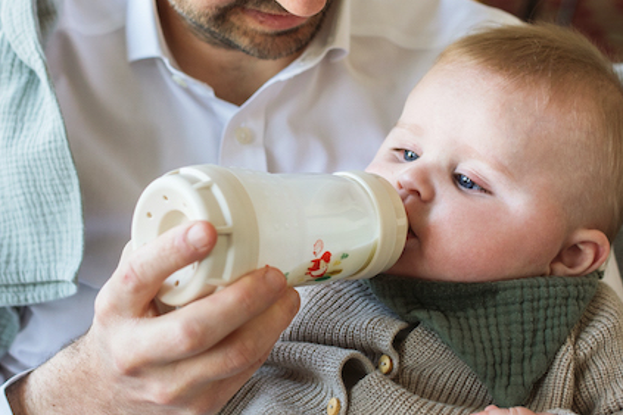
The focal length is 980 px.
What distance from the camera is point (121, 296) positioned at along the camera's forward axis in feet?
2.56

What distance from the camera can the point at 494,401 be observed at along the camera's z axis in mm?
998

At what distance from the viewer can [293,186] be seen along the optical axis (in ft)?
2.74

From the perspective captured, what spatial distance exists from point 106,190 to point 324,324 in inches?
11.7

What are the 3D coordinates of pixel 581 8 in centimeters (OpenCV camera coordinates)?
(121, -90, 443)

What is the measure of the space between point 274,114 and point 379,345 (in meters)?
0.32

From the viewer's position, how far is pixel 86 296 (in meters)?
1.12

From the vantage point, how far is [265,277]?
2.51 feet

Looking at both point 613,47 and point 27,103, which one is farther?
point 613,47

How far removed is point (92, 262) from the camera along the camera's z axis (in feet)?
3.68

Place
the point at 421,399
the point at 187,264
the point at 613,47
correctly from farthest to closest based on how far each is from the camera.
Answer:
the point at 613,47 → the point at 421,399 → the point at 187,264

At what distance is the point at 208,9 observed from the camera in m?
1.05

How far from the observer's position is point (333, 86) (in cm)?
123

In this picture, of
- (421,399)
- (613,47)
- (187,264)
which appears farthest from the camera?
(613,47)

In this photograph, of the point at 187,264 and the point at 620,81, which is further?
the point at 620,81

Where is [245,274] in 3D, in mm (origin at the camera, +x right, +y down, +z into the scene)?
(-53, 53, 771)

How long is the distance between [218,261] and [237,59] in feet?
1.61

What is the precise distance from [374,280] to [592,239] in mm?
235

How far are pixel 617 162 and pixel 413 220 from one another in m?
0.24

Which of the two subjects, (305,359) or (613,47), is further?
(613,47)

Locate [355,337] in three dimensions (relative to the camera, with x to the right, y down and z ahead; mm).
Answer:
(45, 136, 1033)

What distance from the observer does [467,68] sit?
108 centimetres

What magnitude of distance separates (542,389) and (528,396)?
2 cm
